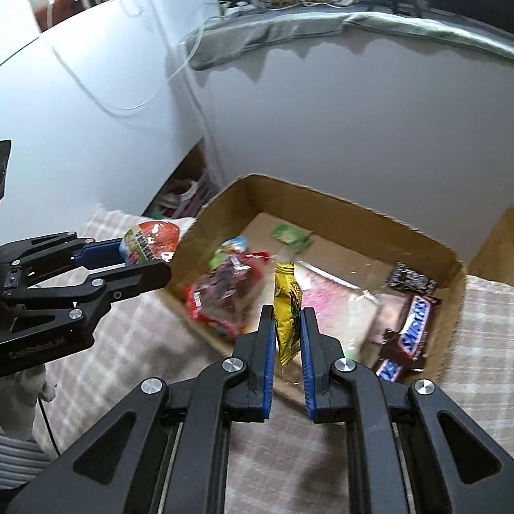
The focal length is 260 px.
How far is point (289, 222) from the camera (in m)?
0.314
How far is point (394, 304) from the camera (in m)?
0.231
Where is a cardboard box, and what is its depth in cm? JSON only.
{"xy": [359, 245], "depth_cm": 27.2}
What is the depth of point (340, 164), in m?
0.688
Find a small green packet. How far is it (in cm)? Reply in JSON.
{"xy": [291, 235], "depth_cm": 30.0}
